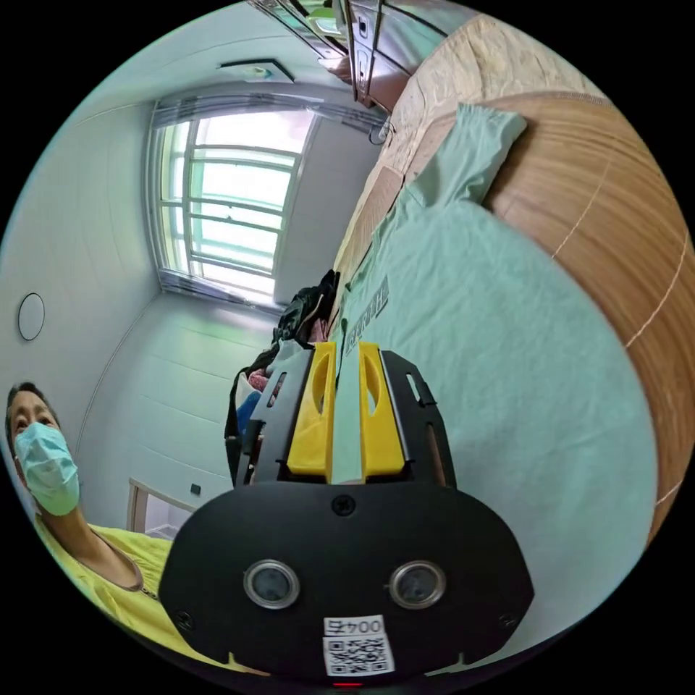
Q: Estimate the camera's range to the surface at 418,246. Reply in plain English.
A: The surface at 418,246 sits about 0.28 meters away.
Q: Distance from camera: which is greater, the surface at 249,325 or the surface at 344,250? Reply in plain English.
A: The surface at 249,325 sits farther back.
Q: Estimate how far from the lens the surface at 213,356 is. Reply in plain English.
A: Maybe 2.37 meters.
